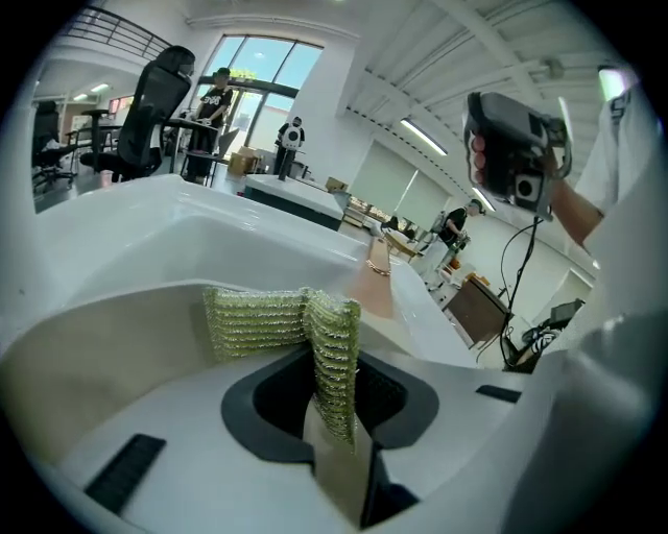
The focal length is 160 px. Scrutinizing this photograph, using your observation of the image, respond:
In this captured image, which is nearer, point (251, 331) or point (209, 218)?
point (251, 331)

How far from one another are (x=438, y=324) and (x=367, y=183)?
482.0 cm

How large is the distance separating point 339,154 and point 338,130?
2.088 ft

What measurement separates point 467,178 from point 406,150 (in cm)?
189.6

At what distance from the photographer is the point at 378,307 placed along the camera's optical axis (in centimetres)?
12.8

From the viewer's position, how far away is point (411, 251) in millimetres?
2808

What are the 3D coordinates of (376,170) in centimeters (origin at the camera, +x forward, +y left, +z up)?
(398.4, -130.9, 277.4)

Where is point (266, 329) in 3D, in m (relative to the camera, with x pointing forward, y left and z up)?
(0.096, 0.042, -0.041)

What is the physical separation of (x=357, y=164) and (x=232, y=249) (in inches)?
185.10

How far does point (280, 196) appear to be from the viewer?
553 mm

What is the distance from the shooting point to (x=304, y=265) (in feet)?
0.677

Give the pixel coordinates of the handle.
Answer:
(375,283)

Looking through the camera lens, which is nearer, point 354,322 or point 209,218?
point 354,322

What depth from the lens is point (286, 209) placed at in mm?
587

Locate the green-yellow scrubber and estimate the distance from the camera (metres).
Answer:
(262, 324), 0.095 metres

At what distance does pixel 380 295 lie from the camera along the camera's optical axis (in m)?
0.138

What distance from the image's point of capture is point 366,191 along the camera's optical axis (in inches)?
169.19

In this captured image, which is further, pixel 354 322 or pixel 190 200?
pixel 190 200

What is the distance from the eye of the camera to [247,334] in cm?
9.4
